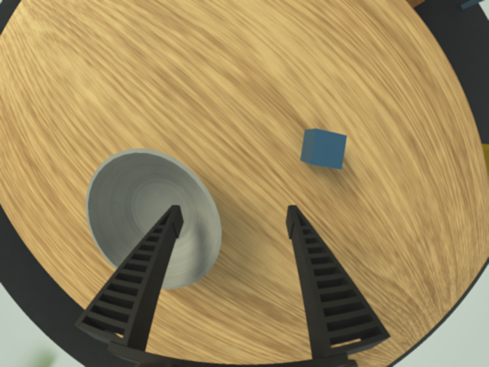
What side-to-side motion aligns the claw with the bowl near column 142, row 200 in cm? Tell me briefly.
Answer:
Roughly 8.3 centimetres to the left for the bowl near column 142, row 200.
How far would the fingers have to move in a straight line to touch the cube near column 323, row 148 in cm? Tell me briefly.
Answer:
Close to 8.3 centimetres.
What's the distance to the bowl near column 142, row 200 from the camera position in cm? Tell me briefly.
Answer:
Estimated at 16.8 centimetres.
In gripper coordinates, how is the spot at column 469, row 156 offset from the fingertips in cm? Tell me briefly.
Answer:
Move 34.3 centimetres to the right, 4.6 centimetres up and 4.9 centimetres forward.
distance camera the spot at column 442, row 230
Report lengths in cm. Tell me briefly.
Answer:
19.2 centimetres.
